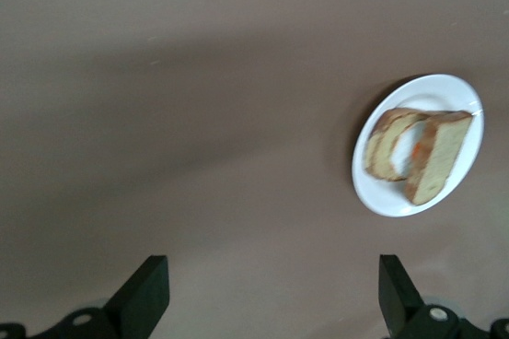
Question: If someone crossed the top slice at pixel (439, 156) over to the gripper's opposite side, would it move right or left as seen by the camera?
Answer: left

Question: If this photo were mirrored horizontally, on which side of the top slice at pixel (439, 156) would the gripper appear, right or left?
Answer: right

